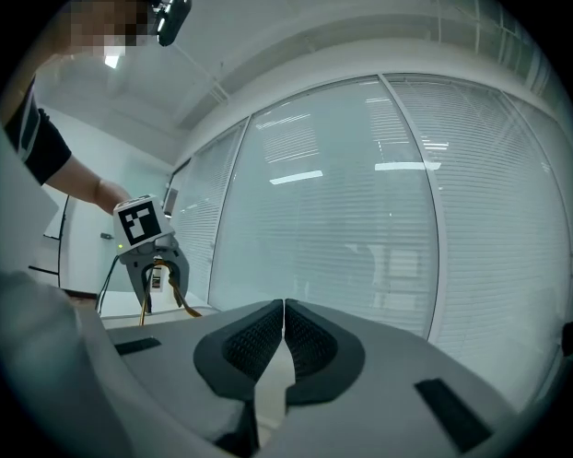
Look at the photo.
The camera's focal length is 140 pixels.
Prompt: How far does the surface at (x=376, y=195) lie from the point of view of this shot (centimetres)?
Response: 46.3 centimetres

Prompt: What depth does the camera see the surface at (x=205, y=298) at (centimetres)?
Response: 79.0 centimetres

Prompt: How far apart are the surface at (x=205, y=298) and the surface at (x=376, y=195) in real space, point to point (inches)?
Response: 43.1 inches

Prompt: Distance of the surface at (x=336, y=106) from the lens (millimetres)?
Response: 641 millimetres

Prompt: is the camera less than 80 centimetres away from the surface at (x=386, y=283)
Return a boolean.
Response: True

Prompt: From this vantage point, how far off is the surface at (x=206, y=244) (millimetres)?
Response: 900 millimetres

